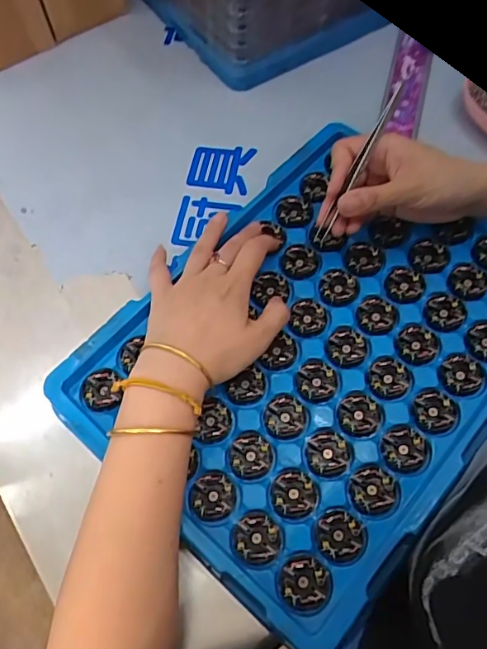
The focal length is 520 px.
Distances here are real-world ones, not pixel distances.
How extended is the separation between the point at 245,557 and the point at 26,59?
0.573m

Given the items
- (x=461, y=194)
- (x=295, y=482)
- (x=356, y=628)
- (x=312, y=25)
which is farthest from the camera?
(x=312, y=25)

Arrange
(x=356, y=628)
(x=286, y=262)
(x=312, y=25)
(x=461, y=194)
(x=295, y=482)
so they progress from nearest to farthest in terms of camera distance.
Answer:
(x=356, y=628)
(x=295, y=482)
(x=461, y=194)
(x=286, y=262)
(x=312, y=25)

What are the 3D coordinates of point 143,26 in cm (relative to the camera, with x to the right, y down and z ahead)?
(-12.0, -35.6, 61.8)

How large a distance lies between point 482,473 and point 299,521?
129mm

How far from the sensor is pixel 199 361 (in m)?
0.353

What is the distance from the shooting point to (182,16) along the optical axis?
1.916ft

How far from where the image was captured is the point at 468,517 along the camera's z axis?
297 mm

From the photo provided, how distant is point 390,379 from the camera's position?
39.7 cm

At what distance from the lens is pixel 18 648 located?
1.000 metres

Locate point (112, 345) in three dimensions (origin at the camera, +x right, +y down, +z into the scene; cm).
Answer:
(-10.4, 1.7, 41.0)

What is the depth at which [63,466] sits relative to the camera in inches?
15.48

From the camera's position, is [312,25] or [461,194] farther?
[312,25]

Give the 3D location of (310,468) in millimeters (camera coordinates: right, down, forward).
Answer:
(48, 102, 368)

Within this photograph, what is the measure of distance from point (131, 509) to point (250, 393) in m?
0.127

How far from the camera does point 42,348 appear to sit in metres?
0.438

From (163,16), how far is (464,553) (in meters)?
0.644

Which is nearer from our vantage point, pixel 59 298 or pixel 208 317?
pixel 208 317

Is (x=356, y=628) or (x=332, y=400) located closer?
(x=356, y=628)

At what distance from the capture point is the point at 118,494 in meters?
0.310

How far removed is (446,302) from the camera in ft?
1.389

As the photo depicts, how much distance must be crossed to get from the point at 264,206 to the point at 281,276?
0.073 m

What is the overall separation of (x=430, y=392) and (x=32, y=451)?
305 millimetres
